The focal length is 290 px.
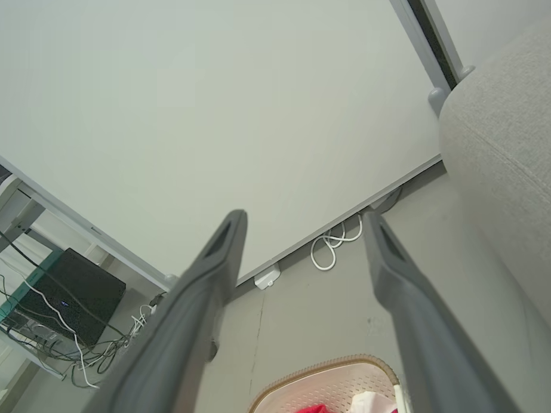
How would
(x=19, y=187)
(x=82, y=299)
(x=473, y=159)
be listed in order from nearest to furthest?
(x=473, y=159)
(x=19, y=187)
(x=82, y=299)

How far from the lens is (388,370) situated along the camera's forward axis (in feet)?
1.248

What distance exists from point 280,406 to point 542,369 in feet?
1.383

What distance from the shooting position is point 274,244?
92.1cm

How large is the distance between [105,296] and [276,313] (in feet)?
5.471

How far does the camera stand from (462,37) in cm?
57.7

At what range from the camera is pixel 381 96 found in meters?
0.657

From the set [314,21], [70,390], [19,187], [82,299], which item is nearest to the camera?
[314,21]

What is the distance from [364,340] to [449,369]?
63.9cm

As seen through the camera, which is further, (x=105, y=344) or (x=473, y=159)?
(x=105, y=344)

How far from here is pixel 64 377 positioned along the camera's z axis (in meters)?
1.719

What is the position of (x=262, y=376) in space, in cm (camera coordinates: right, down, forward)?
(-3.2, 43.3, 74.9)

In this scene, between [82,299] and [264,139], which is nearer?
[264,139]

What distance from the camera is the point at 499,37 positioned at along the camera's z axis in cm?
57.0

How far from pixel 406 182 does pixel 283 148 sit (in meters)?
0.409

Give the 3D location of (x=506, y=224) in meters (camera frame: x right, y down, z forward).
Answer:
(0.234, 0.019, 0.270)

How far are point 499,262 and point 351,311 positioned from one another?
1.106ft

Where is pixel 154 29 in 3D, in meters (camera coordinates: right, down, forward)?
(-0.247, -0.362, 0.611)

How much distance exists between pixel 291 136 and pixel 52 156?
608 millimetres

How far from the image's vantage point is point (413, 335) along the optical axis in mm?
62

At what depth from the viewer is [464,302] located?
1.692ft

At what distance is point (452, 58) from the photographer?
60.3 cm

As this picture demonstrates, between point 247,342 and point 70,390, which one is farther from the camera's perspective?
point 70,390
